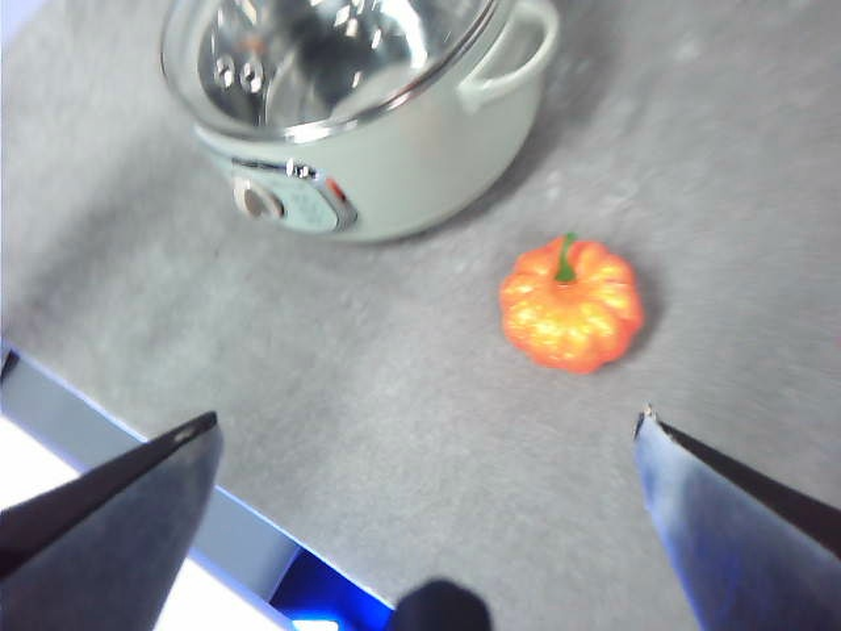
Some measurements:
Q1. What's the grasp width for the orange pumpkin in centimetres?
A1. 8.0 cm.

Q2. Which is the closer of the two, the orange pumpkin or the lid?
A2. The orange pumpkin.

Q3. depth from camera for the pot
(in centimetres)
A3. 32.4 cm.

